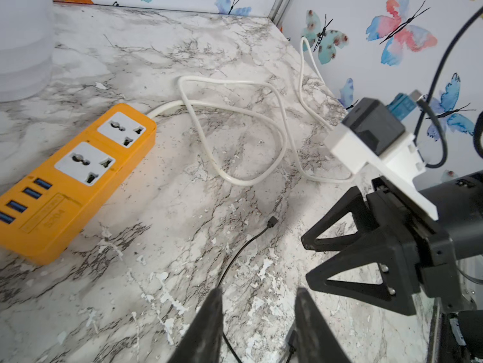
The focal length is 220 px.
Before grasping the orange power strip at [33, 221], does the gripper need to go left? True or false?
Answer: True.
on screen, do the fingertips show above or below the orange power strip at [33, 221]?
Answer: Below.
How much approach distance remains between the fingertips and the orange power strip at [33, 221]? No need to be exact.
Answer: 7 cm.
